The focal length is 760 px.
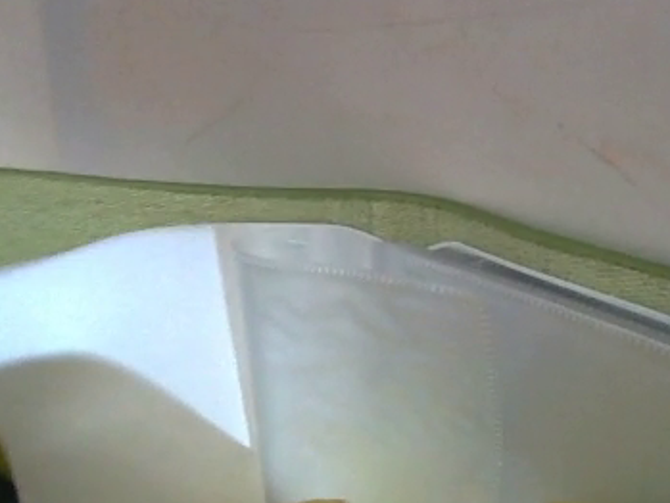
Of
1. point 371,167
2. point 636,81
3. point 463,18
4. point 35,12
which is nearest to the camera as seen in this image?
point 636,81

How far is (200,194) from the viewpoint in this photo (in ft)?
0.597

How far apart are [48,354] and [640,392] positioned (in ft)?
0.446

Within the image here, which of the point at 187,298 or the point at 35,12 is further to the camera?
the point at 35,12

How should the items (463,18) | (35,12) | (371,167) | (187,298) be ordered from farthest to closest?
1. (35,12)
2. (187,298)
3. (371,167)
4. (463,18)

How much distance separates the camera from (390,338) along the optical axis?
12.2cm

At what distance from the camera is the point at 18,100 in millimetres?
286

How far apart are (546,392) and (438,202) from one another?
1.34 inches

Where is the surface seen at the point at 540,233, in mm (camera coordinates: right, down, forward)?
(28, -3, 102)

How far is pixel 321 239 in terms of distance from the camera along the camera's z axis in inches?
5.20

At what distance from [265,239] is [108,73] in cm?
9.8

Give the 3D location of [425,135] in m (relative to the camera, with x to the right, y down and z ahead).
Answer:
(0.014, -0.018, 0.117)

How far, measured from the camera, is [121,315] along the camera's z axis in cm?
17.5

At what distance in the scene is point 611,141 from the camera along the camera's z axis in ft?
0.296

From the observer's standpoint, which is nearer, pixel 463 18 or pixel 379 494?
pixel 463 18

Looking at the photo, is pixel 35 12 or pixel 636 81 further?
pixel 35 12

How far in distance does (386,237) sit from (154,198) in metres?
0.096

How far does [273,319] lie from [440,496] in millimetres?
46

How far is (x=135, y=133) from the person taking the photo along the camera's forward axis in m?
0.208

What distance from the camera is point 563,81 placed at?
9.4cm

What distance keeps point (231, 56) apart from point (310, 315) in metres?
0.059

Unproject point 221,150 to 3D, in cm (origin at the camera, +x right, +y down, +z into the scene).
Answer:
(-2.4, -2.2, 17.1)

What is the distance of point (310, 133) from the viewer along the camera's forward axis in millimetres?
143
